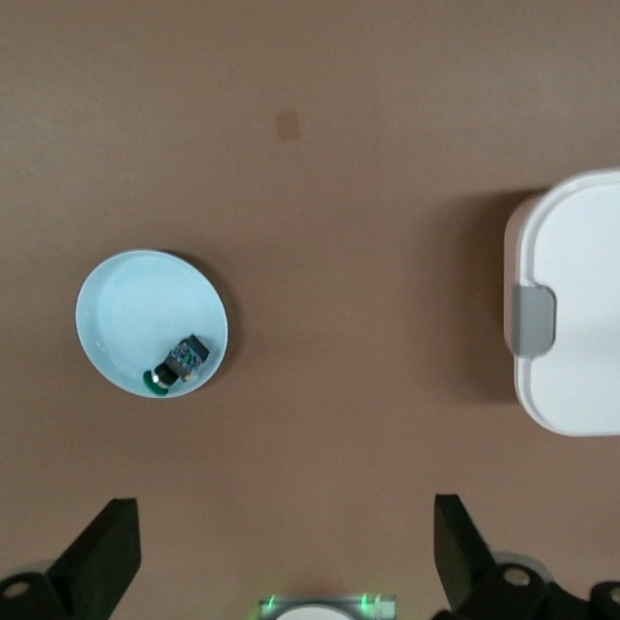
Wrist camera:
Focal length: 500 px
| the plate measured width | 7.4 inches |
